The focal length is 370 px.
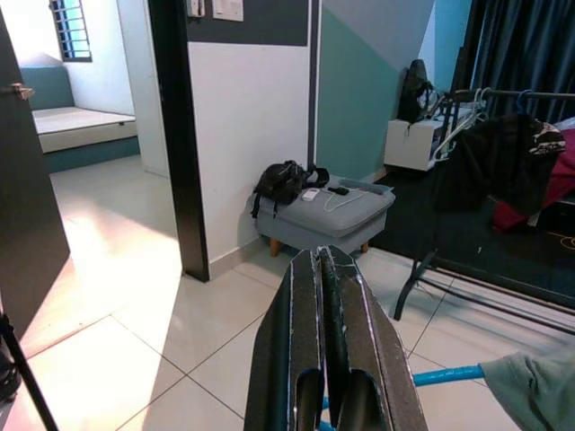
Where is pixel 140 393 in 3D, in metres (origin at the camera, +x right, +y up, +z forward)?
(-0.442, -0.525, 1.062)

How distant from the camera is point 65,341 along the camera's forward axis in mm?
1219

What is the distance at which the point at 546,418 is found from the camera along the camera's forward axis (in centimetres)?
30.7

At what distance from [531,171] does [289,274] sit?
1364 millimetres

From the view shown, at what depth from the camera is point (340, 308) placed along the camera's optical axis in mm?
76

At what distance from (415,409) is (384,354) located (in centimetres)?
1.1

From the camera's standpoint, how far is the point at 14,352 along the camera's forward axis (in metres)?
0.76

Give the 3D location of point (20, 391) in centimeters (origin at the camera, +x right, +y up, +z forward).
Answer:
(-78.0, -51.1, 104.7)

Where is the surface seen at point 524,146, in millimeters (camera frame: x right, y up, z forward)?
(752, 218, 1181)

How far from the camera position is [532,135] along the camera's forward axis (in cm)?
117.2

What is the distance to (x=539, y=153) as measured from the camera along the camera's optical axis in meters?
1.17

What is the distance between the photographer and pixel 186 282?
5.050 feet

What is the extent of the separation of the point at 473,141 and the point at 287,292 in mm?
1276

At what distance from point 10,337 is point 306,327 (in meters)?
0.93

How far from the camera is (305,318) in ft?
0.24

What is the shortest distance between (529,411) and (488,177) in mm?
1044

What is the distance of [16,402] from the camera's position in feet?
3.35
